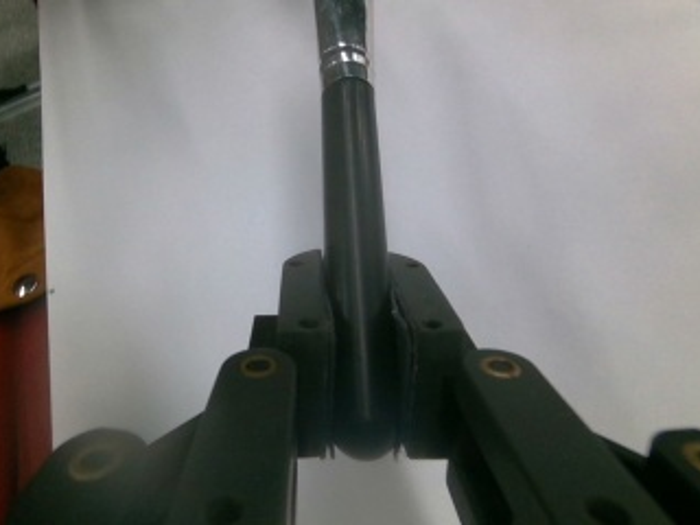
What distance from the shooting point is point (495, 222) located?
0.174m

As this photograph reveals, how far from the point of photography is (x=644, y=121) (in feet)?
0.604

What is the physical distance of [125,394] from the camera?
0.162 m

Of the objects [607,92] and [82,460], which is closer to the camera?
[82,460]

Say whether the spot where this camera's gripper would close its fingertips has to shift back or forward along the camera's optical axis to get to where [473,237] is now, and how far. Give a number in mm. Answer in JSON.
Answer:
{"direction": "forward", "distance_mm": 60}

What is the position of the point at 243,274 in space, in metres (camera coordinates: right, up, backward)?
(-0.040, -0.005, -0.176)

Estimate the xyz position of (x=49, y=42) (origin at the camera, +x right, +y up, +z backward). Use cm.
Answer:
(-16.5, 12.1, -24.5)

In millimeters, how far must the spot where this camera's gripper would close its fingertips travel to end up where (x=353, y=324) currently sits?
28

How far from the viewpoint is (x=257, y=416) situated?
5.9cm

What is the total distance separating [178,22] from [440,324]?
23.5 centimetres

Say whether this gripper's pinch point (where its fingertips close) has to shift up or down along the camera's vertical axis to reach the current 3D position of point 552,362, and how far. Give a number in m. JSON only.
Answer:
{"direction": "down", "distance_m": 0.023}

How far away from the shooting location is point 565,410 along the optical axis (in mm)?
64

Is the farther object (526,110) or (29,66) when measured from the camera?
(29,66)

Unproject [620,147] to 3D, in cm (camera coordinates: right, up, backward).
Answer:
(9.7, 4.2, -18.1)

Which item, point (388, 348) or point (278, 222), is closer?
point (388, 348)

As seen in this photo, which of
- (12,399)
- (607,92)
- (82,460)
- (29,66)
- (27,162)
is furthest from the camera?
(29,66)

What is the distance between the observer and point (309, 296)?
0.285 ft

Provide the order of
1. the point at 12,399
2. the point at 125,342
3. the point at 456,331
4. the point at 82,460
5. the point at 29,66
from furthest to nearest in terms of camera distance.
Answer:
the point at 29,66, the point at 12,399, the point at 125,342, the point at 456,331, the point at 82,460

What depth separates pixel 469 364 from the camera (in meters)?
0.073

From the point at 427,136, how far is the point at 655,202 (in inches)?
3.21

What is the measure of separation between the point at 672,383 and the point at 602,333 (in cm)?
2.2

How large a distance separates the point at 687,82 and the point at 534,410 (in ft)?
0.601

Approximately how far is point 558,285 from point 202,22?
20.9 cm

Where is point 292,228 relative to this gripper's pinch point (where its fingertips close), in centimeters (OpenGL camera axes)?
(-2.1, 2.1, -6.9)

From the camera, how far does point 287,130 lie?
0.202m

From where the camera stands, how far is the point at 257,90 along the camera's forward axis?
8.40 inches

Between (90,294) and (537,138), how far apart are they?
0.183 m
